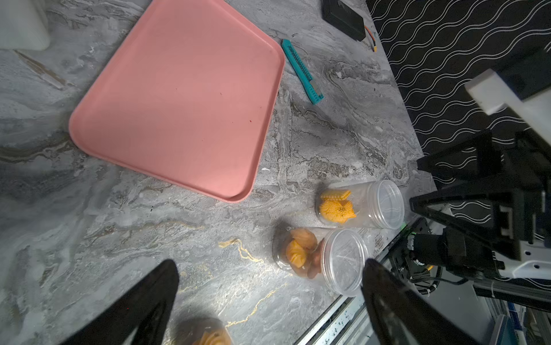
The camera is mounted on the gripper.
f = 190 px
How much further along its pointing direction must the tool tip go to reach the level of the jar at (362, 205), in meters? Approximately 0.177 meters
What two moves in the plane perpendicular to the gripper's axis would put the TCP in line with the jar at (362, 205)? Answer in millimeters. Right: 142 millimeters, down: 101 millimeters
